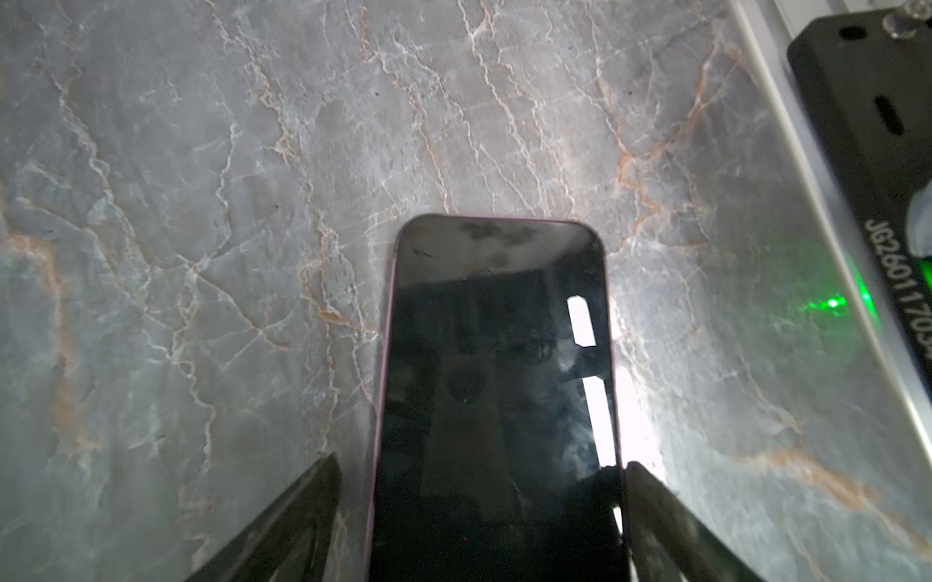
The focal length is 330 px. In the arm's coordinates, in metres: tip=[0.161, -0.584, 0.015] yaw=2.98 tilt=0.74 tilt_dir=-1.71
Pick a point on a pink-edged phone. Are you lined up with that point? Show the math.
Pink-edged phone: at (494, 353)
Going straight down, the gripper lands at: (474, 472)
Gap right in the picture ≈ 0.006 m
Gap up in the picture ≈ 0.033 m
Picture right, in the arm's axes = (cos(yaw), sin(yaw)) = (cos(2.98), sin(2.98)) = (-0.987, 0.161)
Picture up, in the arm's axes = (-sin(yaw), cos(yaw)) = (-0.161, -0.987)
Move = gap right × picture right + gap up × picture up = 0.006 × (-0.987, 0.161) + 0.033 × (-0.161, -0.987) = (-0.011, -0.032) m
New position = tip + move = (0.161, -0.584) + (-0.011, -0.032) = (0.150, -0.616) m
Length of the move = √((-0.011)² + (-0.032)²) = 0.034 m
Lined up (within 0.02 m)? 0.034 ≥ 0.02, so no
